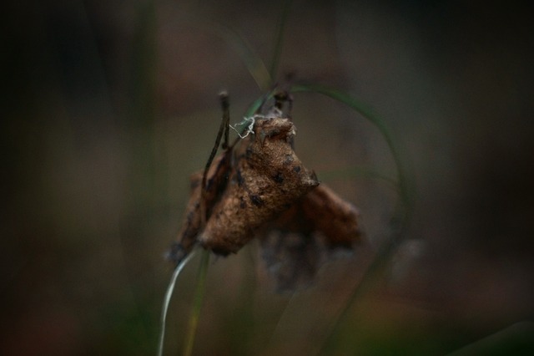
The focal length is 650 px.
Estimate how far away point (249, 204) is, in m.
0.096
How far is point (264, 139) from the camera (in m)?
0.094
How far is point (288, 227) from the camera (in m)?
0.112
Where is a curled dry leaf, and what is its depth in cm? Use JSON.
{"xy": [267, 205], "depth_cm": 9.6}
